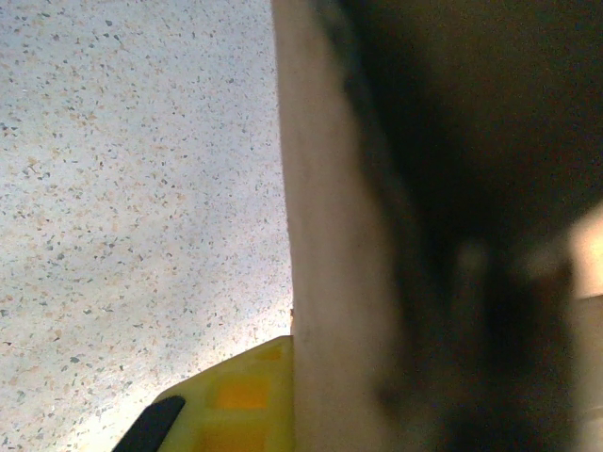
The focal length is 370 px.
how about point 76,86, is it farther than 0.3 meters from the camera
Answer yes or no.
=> No
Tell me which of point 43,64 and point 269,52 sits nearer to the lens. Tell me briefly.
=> The closer one is point 43,64.
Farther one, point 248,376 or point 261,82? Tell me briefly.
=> Point 261,82 is deeper.
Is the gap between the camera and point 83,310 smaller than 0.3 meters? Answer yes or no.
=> Yes
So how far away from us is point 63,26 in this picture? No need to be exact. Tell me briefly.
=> Maybe 0.21 meters.
